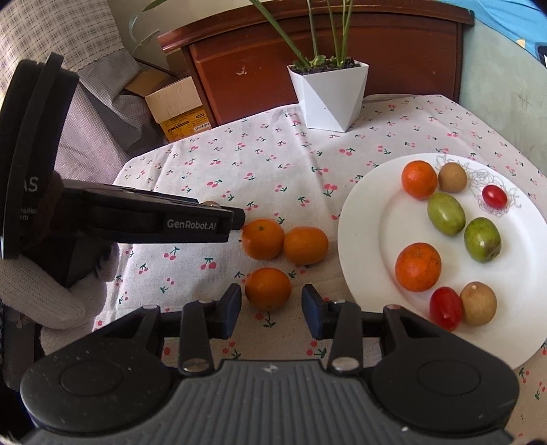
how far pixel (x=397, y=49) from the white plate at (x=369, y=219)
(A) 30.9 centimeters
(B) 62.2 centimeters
(A)
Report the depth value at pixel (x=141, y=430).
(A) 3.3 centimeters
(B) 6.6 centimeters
(A)
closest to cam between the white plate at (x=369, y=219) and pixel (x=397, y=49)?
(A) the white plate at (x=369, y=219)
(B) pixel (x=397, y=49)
(A)
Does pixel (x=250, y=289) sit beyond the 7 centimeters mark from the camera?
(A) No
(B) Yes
(B)
